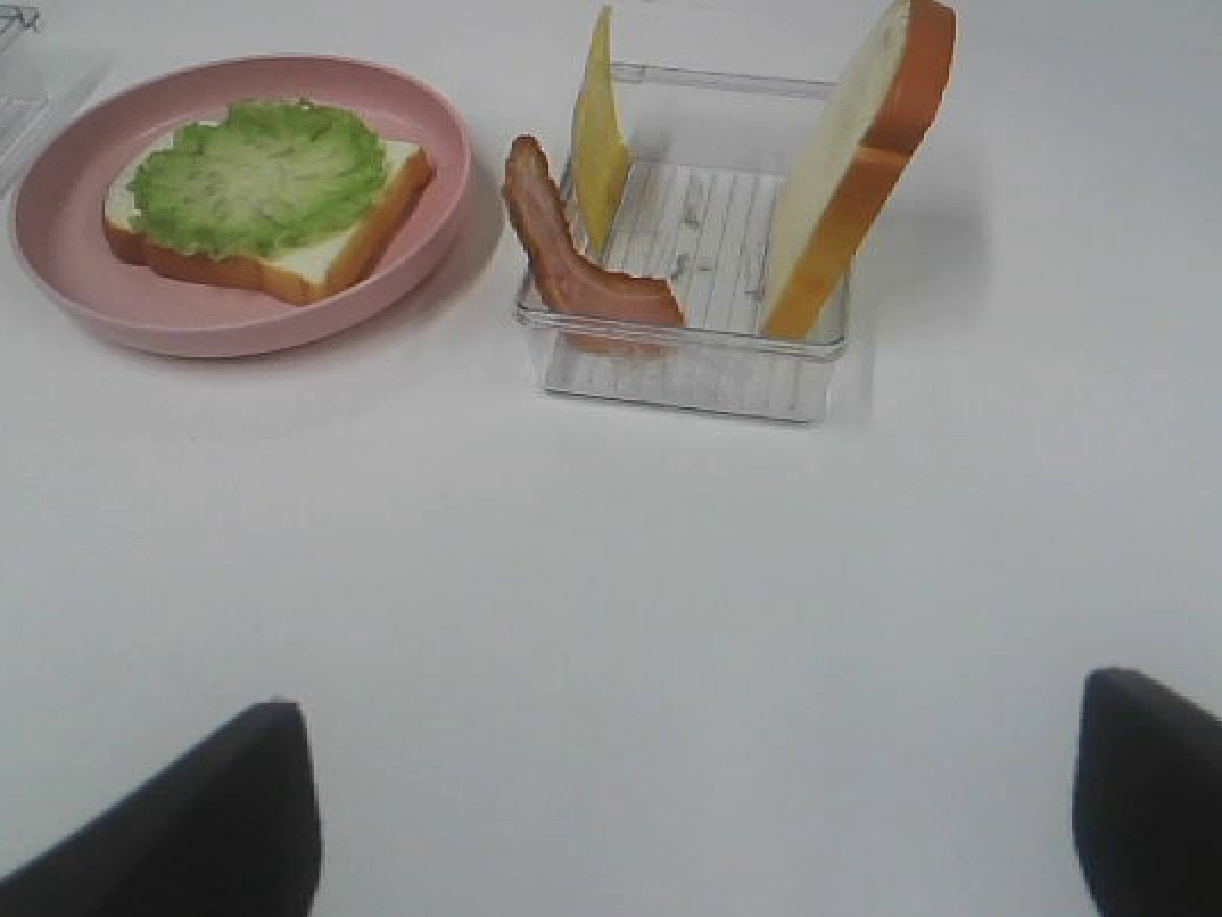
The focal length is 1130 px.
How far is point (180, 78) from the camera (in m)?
0.582
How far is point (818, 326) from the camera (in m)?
0.481
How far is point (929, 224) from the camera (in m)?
0.560
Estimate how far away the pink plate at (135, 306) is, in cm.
48.4
